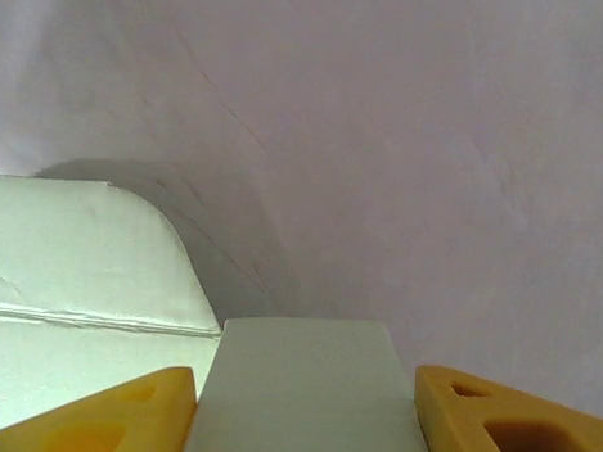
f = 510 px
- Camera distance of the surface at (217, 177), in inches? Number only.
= 6.3
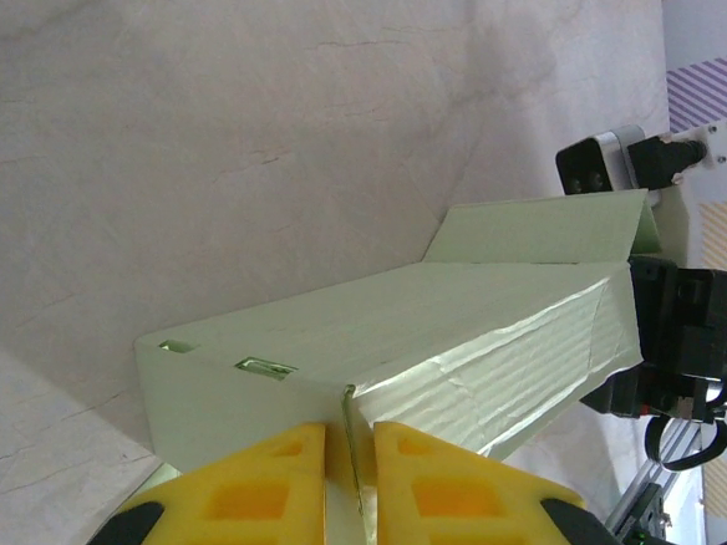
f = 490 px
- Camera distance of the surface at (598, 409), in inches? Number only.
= 7.9
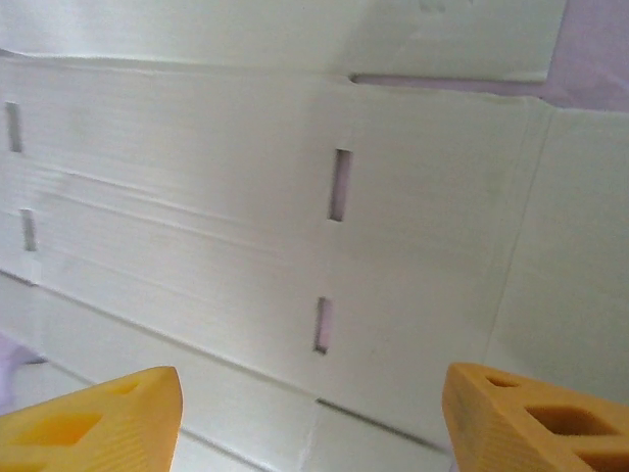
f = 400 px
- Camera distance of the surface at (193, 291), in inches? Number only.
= 5.8
